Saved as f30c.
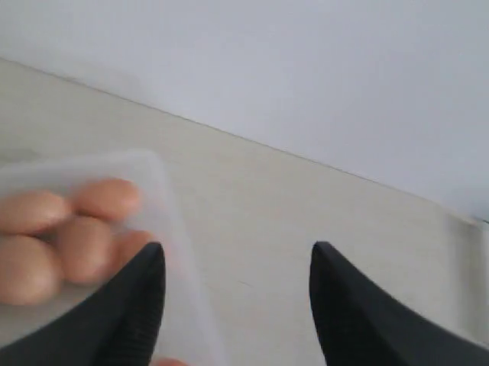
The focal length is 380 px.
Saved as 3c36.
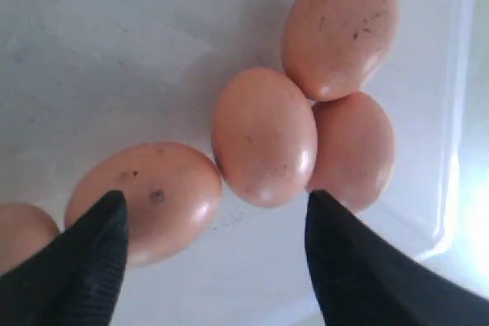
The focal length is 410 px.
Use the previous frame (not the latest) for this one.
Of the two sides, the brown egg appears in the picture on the left.
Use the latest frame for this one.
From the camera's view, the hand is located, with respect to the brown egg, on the left.
